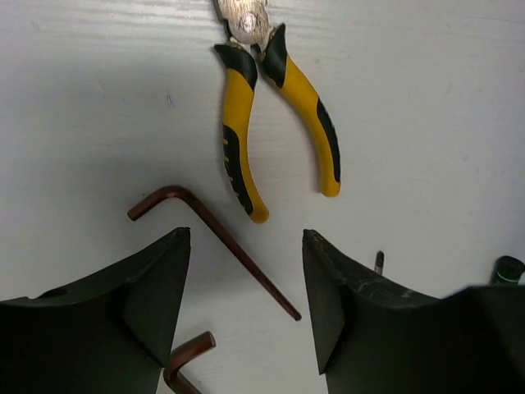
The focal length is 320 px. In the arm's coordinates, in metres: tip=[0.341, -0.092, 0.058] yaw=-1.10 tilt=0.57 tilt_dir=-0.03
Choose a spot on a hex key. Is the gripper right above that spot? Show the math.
Hex key: at (219, 231)
Spot straight below the gripper: (225, 200)
Offset right in the image: about -0.005 m
Offset up in the image: about -0.019 m
Image right, in the arm's axes = (cos(yaw), sin(yaw)) = (cos(-1.10), sin(-1.10)) = (0.454, -0.891)
Image up, in the arm's axes = (-sin(yaw), cos(yaw)) = (0.891, 0.454)
Move = offset right * image right + offset up * image up = -0.005 * (0.454, -0.891) + (-0.019) * (0.891, 0.454) = (-0.019, -0.004) m
Goal = tip + move = (0.341, -0.092) + (-0.019, -0.004) = (0.322, -0.096) m
Length of the move = sqrt((-0.019)^2 + (-0.004)^2) = 0.019 m
Lined up (within 0.02 m)? 0.019 < 0.02, so yes
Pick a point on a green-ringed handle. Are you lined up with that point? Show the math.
Green-ringed handle: at (507, 268)
Spot straight below the gripper: (225, 200)
Offset right in the image: about 0.236 m
Offset up in the image: about -0.085 m
Image right, in the arm's axes = (cos(yaw), sin(yaw)) = (cos(-1.10), sin(-1.10)) = (0.454, -0.891)
Image up, in the arm's axes = (-sin(yaw), cos(yaw)) = (0.891, 0.454)
Move = offset right * image right + offset up * image up = 0.236 * (0.454, -0.891) + (-0.085) * (0.891, 0.454) = (0.031, -0.249) m
Goal = tip + move = (0.341, -0.092) + (0.031, -0.249) = (0.372, -0.341) m
Length of the move = sqrt(0.031^2 + (-0.249)^2) = 0.251 m
Lined up (within 0.02 m)? 0.251 >= 0.02, so no
